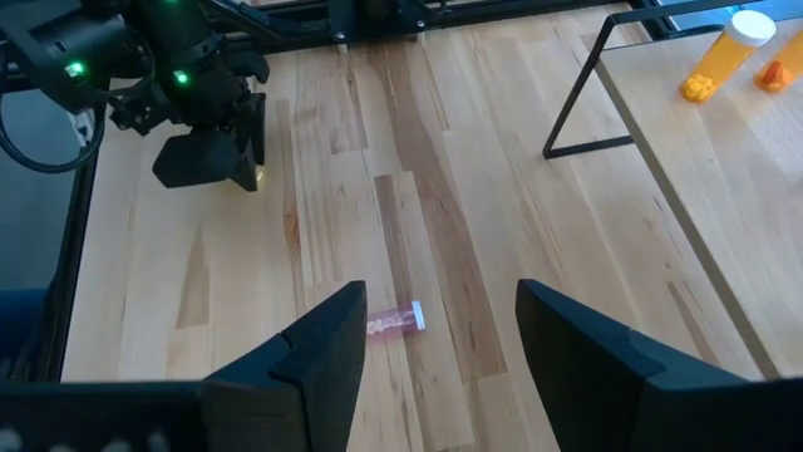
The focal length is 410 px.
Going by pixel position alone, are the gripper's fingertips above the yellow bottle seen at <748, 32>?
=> no
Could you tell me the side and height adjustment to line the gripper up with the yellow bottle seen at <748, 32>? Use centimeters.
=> right by 21 / up by 8
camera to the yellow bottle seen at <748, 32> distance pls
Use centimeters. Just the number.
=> 26
